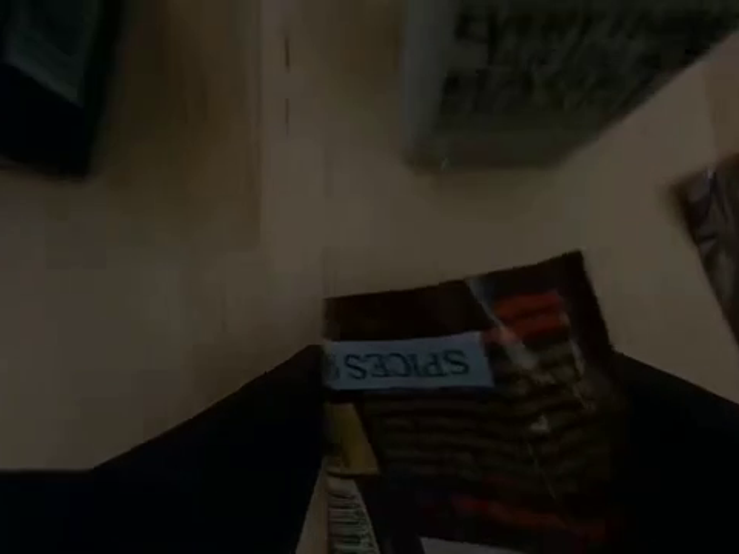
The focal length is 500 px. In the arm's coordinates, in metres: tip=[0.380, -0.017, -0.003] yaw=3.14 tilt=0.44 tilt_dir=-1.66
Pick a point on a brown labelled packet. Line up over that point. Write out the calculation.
Brown labelled packet: at (478, 407)
Spot straight below the gripper: (465, 364)
Error right in the picture ≈ -0.001 m
Error up in the picture ≈ -0.006 m
Picture right, in the arm's axes = (cos(yaw), sin(yaw)) = (cos(3.14), sin(3.14)) = (-1.000, 0.002)
Picture up, in the arm's axes = (-sin(yaw), cos(yaw)) = (-0.002, -1.000)
Move = error right × picture right + error up × picture up = -0.001 × (-1.000, 0.002) + (-0.006) × (-0.002, -1.000) = (0.001, 0.006) m
Goal = tip + move = (0.380, -0.017) + (0.001, 0.006) = (0.381, -0.011) m
Distance to move = √(0.001² + 0.006²) = 0.006 m
Already lined up (within 0.02 m)? 0.006 < 0.02, so yes
